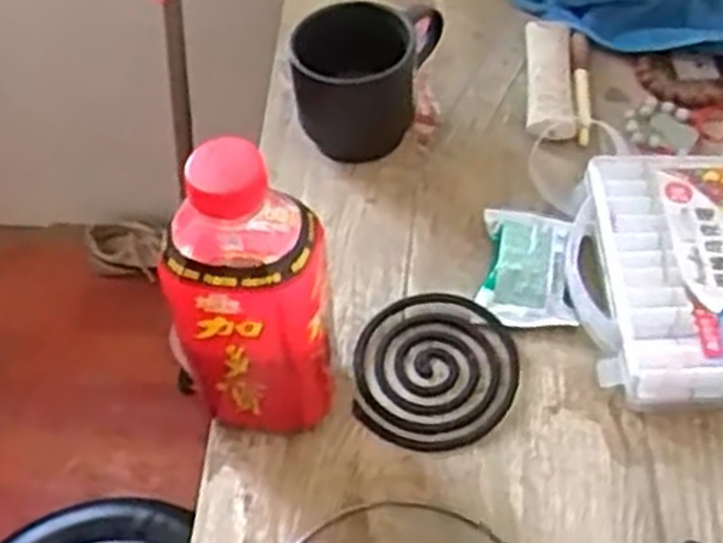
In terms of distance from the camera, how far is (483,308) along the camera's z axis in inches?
26.85

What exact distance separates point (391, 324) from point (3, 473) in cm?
100.1

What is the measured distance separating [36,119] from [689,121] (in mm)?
1075

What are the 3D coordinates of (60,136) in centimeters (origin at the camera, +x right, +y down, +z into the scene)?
(-46.6, -20.9, 154.0)

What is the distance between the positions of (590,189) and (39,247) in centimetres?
117.6

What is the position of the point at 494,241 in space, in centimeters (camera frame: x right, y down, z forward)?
(9.2, -2.1, 71.2)

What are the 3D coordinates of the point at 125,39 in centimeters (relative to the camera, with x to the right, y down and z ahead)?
(-32.7, -32.1, 138.3)

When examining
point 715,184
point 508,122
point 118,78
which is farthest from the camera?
point 118,78

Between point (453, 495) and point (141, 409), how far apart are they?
0.97m

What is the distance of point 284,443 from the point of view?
2.089 feet

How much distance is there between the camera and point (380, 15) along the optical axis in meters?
0.76

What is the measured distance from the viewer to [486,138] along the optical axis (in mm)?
791

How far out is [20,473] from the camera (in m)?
1.46

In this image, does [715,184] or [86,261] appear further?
[86,261]

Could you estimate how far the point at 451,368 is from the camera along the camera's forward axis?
664 millimetres

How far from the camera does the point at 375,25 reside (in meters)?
0.76

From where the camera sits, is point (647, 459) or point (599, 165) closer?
point (647, 459)

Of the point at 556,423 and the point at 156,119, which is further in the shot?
the point at 156,119

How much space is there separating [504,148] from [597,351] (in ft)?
0.63

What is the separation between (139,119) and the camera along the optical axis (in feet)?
4.78

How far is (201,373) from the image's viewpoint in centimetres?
59.9

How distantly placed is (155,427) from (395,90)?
2.896 feet

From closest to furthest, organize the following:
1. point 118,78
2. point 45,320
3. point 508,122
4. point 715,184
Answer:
1. point 715,184
2. point 508,122
3. point 118,78
4. point 45,320
